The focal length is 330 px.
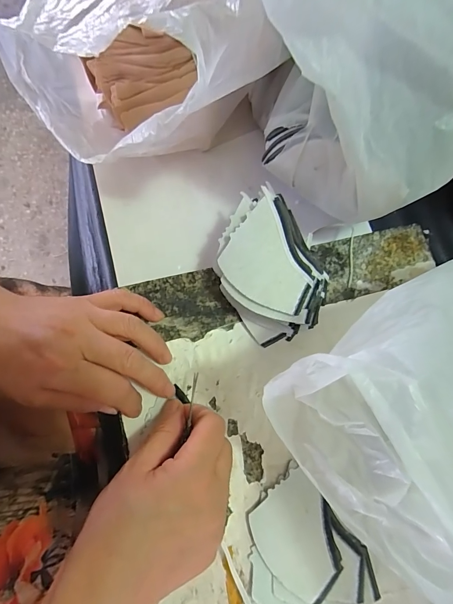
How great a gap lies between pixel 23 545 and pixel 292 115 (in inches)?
16.16

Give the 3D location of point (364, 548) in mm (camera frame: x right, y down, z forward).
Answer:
(104, 186, 250)

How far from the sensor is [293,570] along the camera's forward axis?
24.1 cm

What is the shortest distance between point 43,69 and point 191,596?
1.573ft

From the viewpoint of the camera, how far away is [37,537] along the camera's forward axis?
282 millimetres

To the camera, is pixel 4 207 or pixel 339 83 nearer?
pixel 339 83

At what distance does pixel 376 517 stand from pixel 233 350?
14.7cm

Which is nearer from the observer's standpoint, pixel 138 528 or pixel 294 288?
pixel 138 528

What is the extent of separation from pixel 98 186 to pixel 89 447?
272 millimetres

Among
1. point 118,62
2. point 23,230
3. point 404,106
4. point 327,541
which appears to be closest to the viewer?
point 404,106

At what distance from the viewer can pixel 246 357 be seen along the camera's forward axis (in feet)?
0.921

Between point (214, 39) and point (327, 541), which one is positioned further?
point (327, 541)

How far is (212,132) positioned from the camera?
0.316 m

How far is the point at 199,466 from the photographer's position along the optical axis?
0.204 m

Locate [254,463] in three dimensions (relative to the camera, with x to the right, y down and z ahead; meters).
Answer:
(0.023, 0.129, 0.265)

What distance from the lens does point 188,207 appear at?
0.337 meters

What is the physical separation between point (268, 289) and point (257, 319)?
3.5 cm

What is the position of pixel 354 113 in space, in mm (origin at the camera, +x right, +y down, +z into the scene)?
(77, -114, 200)

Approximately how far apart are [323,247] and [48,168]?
1.158m

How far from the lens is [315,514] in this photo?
0.817 ft

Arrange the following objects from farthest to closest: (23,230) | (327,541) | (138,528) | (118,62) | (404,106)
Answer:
1. (23,230)
2. (118,62)
3. (327,541)
4. (404,106)
5. (138,528)

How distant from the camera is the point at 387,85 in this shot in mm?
195

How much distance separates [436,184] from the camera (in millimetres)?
239
